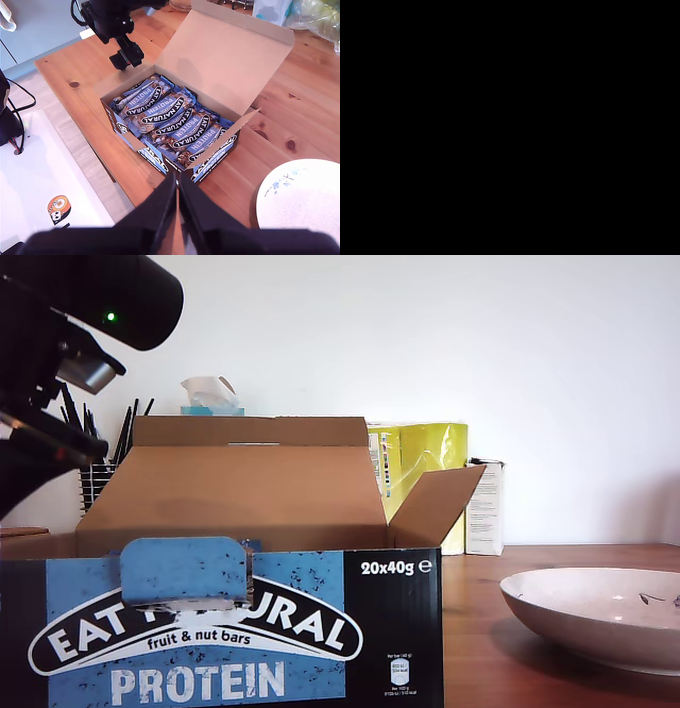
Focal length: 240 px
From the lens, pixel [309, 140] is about 46.0 centimetres away.
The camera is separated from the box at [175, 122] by 44.1 centimetres.
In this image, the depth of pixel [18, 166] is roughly 48.6 centimetres.
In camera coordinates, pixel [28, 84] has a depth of 189.8 centimetres.
